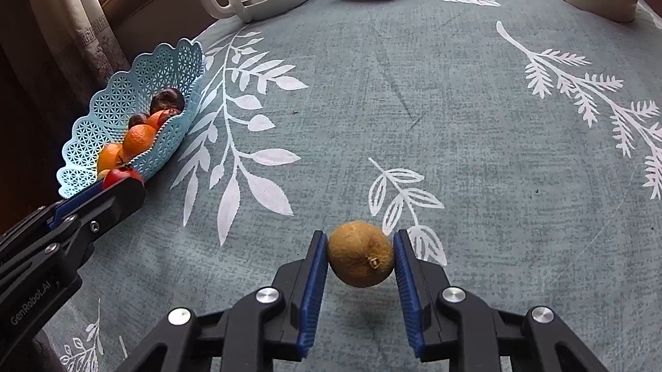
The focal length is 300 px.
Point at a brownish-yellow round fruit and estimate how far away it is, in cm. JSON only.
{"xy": [361, 259], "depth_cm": 10.8}
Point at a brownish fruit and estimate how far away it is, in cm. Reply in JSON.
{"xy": [168, 98], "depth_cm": 25.6}
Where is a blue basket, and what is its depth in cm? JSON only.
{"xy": [128, 92], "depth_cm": 28.8}
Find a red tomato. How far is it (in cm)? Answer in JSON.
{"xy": [115, 174], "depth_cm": 12.3}
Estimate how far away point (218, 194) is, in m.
0.193
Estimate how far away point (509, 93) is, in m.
0.187
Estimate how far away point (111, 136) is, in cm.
27.1
